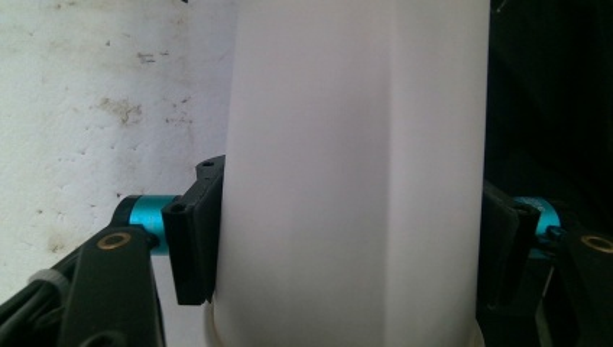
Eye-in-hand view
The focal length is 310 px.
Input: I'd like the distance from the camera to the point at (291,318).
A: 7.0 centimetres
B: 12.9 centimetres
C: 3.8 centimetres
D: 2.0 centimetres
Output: A
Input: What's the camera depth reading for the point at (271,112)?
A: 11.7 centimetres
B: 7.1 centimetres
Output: B
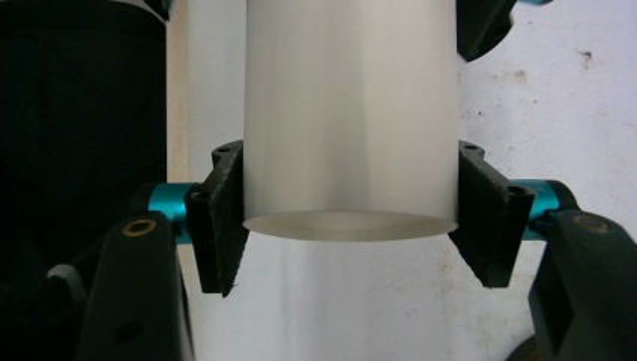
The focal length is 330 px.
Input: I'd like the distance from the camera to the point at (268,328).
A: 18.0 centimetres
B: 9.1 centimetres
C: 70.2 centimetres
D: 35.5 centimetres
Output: A
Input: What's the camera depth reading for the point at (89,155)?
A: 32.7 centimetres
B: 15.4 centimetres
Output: A
